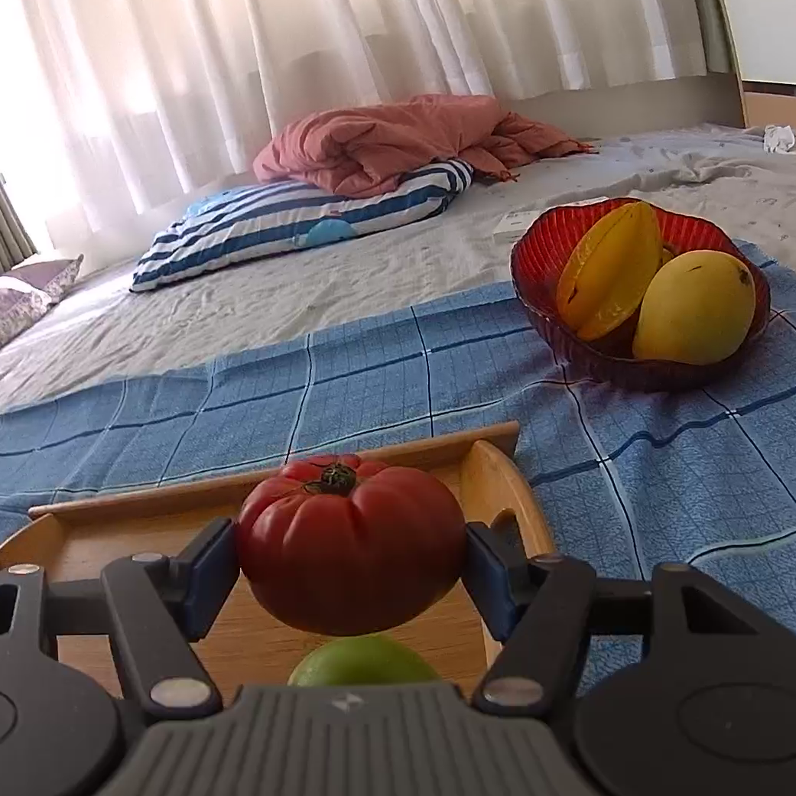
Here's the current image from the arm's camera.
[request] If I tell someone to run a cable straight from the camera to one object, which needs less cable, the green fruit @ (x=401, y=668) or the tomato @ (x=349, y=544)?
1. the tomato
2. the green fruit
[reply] 1
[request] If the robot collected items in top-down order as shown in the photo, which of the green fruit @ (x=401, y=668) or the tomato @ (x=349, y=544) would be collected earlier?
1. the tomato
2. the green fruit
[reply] 1
